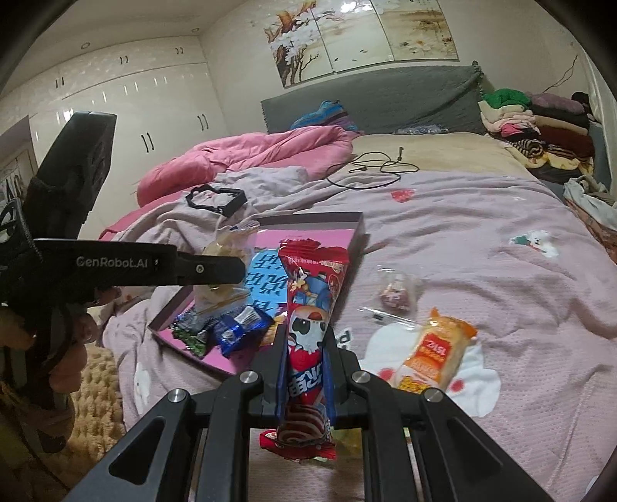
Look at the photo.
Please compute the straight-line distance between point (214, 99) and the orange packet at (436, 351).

3391mm.

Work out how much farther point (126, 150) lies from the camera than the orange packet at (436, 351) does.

1415mm.

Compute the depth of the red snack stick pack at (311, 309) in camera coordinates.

106mm.

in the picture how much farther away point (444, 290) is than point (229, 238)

55mm.

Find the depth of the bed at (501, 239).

257mm.

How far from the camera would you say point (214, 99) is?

2315mm.

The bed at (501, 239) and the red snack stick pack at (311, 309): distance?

329mm.

